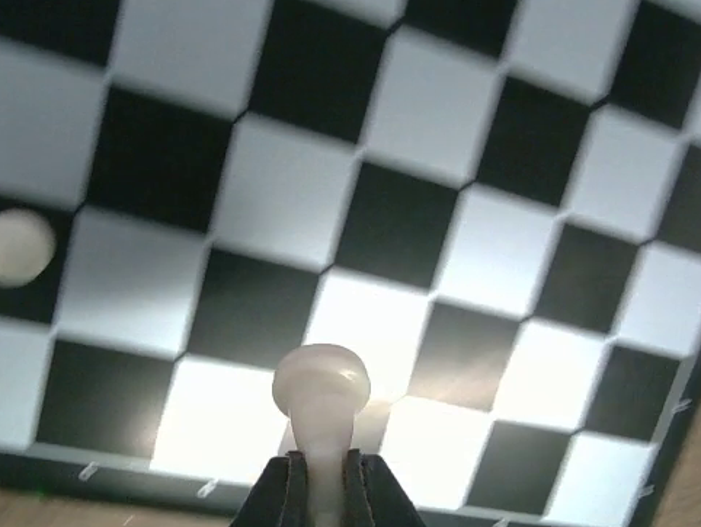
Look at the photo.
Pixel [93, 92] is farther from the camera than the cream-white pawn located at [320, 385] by 3 cm.
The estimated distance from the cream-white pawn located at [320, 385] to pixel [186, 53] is 9 cm.
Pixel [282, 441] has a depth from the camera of 16 cm.
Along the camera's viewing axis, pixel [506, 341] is 17 cm out.
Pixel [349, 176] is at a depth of 15 cm.
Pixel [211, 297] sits 15 cm from the camera.
